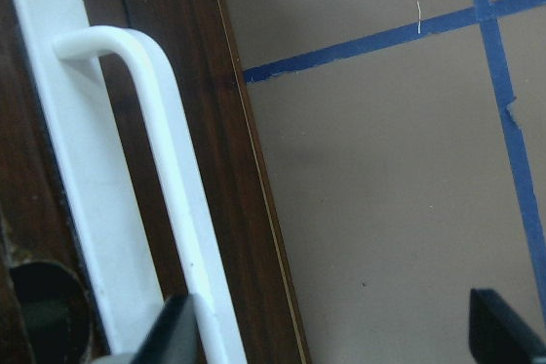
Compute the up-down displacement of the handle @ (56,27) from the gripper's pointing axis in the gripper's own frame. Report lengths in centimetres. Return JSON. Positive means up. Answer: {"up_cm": 9.4}
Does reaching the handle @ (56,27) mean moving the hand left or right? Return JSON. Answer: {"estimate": "left"}
